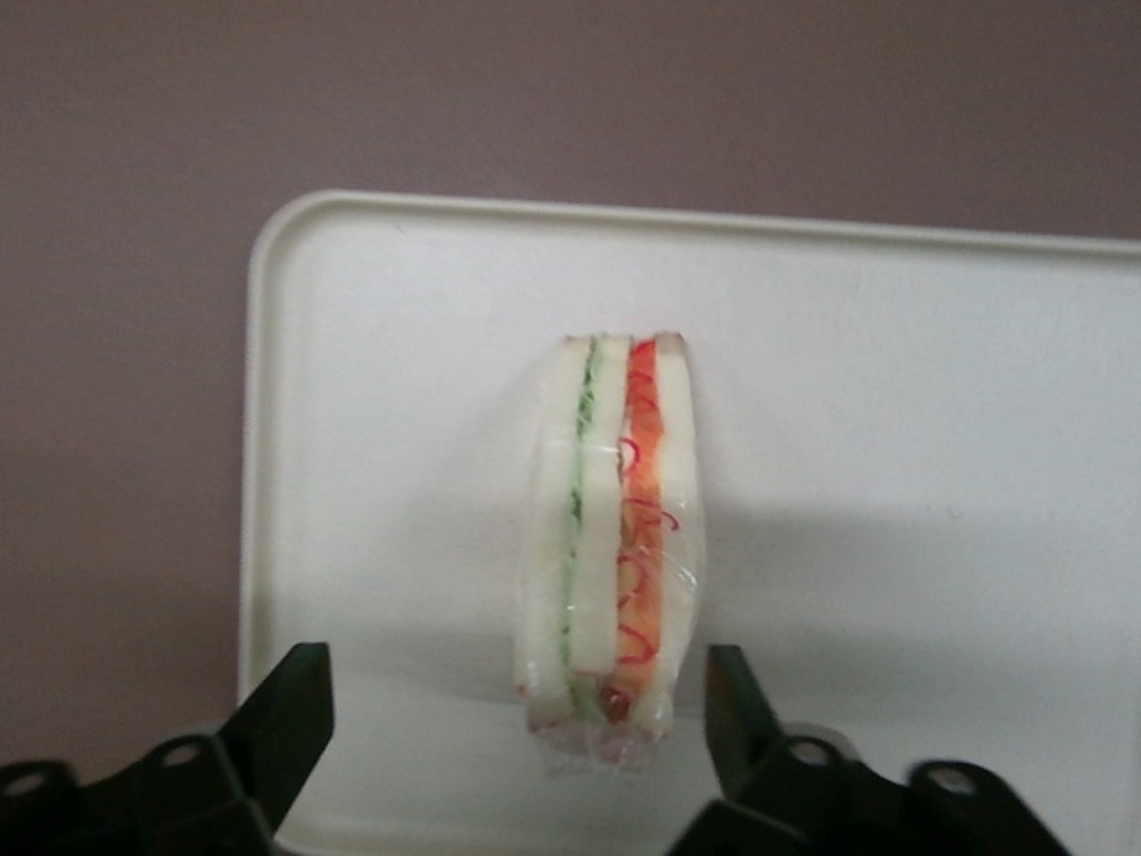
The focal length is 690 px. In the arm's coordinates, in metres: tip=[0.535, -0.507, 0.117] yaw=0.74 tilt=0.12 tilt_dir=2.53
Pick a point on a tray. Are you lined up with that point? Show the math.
Tray: at (892, 391)
Spot straight below the gripper: (531, 628)
Offset right in the image ≈ 0.134 m
Offset up in the image ≈ 0.063 m
Image right, in the arm's axes = (cos(yaw), sin(yaw)) = (cos(0.74), sin(0.74)) = (0.738, 0.674)
Image up, in the arm's axes = (-sin(yaw), cos(yaw)) = (-0.674, 0.738)
Move = offset right * image right + offset up * image up = 0.134 * (0.738, 0.674) + 0.063 * (-0.674, 0.738) = (0.056, 0.137) m
Goal = tip + move = (0.535, -0.507) + (0.056, 0.137) = (0.591, -0.370) m
Length of the move = sqrt(0.056^2 + 0.137^2) = 0.148 m
Lined up (within 0.02 m)? 0.148 >= 0.02, so no
